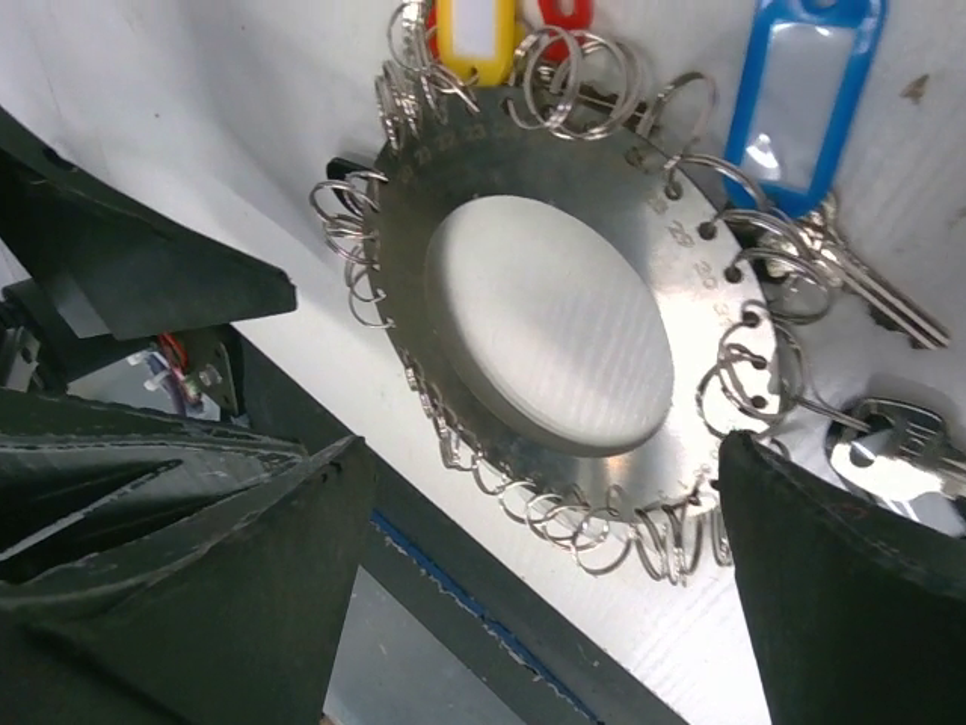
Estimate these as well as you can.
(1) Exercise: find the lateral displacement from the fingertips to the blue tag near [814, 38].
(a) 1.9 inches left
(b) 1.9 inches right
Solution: (b)
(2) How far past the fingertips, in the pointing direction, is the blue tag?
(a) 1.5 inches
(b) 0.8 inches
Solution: (a)
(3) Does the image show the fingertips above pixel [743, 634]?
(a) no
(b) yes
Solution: (b)
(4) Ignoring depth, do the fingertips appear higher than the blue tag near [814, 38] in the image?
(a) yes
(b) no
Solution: (b)
